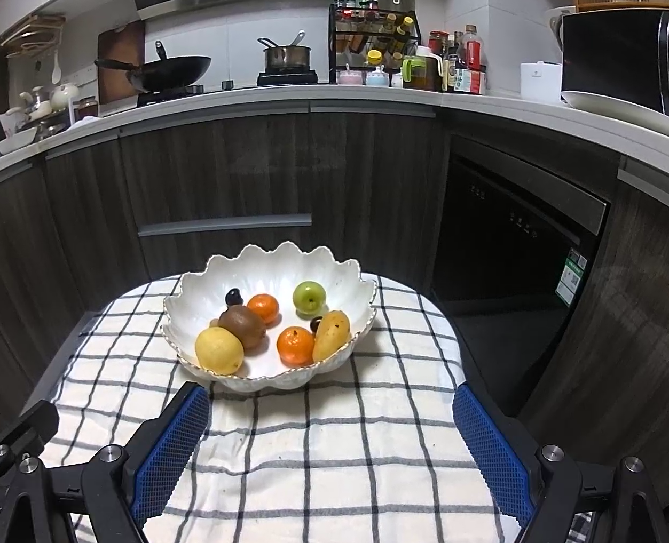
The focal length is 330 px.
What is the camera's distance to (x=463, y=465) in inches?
10.73

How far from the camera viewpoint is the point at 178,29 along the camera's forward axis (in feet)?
3.46

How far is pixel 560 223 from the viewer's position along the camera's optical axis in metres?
0.44

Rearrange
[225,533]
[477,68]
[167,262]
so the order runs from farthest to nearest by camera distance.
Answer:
[167,262] > [477,68] > [225,533]

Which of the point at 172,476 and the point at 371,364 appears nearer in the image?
the point at 172,476

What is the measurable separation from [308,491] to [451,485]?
5.48 inches

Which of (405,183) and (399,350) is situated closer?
(399,350)

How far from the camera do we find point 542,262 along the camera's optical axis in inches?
19.63

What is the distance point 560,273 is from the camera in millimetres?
446

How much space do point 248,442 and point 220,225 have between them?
791 millimetres

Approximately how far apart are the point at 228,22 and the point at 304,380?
1.49 metres

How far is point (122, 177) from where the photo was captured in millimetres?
857

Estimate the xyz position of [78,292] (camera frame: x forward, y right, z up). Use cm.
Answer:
(104.4, -104.2, -6.7)

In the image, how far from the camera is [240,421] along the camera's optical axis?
1.073 ft

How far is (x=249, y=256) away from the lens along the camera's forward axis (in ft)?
1.74

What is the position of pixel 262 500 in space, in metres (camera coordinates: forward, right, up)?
(0.245, -0.067, -0.210)

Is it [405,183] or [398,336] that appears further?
[405,183]

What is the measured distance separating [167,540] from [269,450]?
146 millimetres

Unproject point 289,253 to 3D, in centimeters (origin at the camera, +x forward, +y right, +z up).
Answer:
(53.6, -7.3, 3.0)

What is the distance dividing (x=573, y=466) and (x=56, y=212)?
1.37 m

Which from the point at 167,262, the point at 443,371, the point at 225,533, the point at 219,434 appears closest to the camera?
the point at 225,533

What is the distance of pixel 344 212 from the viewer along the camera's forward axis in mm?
990

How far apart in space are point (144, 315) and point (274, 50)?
94.6cm
